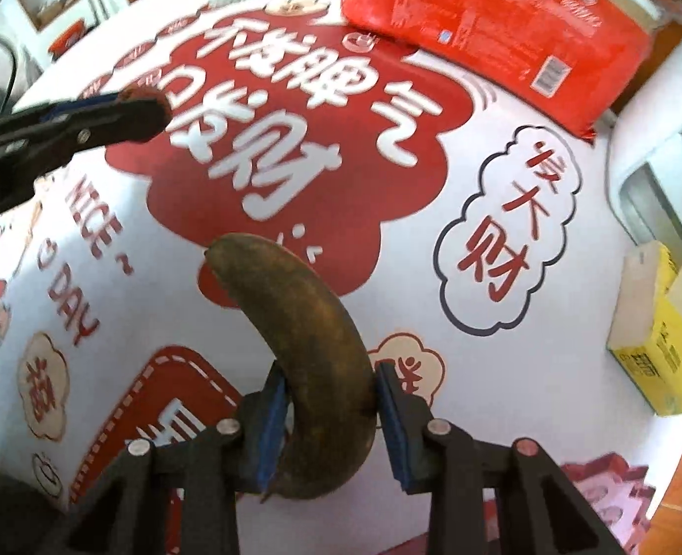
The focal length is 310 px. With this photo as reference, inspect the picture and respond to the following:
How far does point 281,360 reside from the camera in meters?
0.10

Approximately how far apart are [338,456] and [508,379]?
0.383ft

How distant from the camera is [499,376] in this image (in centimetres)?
15.7

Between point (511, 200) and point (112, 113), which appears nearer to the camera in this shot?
point (112, 113)

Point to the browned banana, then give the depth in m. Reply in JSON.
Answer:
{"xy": [312, 346], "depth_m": 0.095}

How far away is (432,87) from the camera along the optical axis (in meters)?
0.21

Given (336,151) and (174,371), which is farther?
(336,151)

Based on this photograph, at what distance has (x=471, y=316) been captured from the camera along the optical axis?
16.5 centimetres

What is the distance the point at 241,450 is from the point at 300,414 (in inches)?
1.36

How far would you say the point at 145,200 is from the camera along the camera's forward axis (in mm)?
176

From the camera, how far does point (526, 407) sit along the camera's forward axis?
152mm

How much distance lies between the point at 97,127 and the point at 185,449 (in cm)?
11.7

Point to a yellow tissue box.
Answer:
(663,346)

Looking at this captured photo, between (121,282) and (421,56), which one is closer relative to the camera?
(121,282)

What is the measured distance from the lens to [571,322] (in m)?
0.17

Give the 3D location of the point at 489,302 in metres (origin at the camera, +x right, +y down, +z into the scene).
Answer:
(0.090, 0.014, 0.168)

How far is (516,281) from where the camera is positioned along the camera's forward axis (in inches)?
6.79

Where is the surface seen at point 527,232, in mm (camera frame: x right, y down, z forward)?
(131, -33, 182)

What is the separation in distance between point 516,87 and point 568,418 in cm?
28.1

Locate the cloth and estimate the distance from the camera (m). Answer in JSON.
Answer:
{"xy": [430, 385], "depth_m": 0.155}
